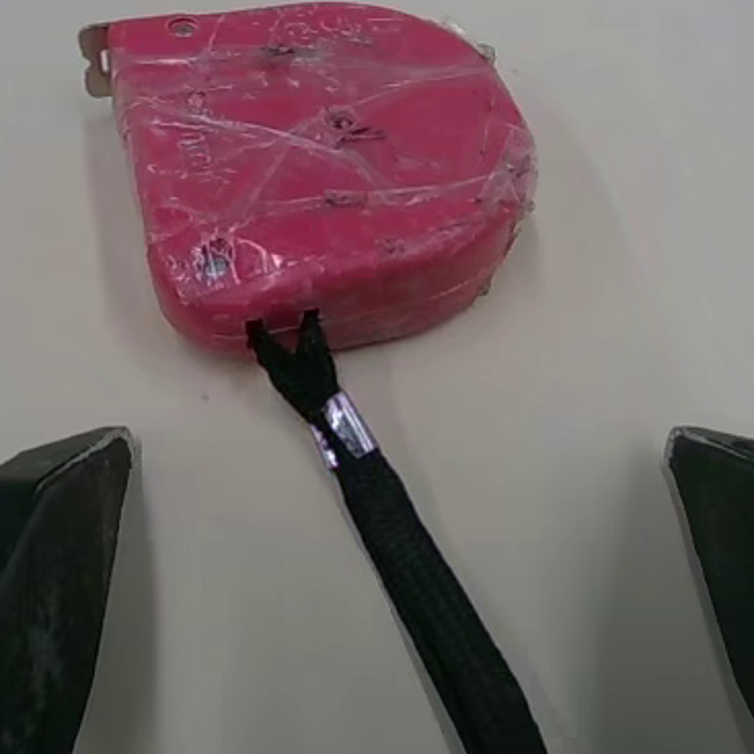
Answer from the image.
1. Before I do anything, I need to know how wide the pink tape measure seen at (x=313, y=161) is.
~5.3 cm
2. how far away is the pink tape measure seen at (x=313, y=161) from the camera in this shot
~10.5 cm
